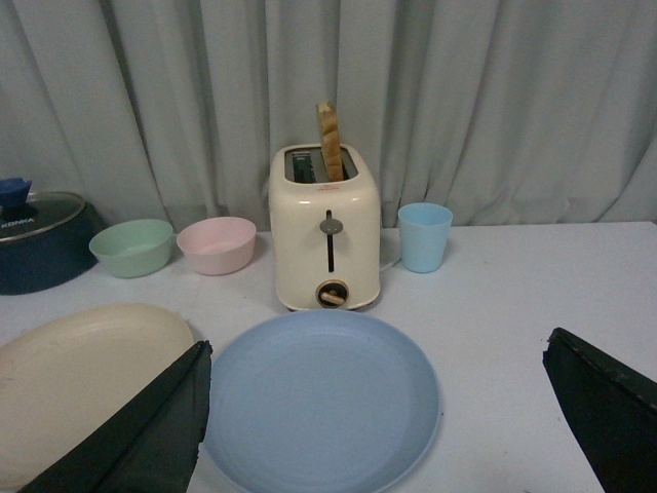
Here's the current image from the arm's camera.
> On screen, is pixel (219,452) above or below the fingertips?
below
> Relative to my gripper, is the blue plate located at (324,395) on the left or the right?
left
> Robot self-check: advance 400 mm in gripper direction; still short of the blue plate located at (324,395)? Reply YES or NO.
NO
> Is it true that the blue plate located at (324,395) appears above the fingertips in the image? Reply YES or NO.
NO
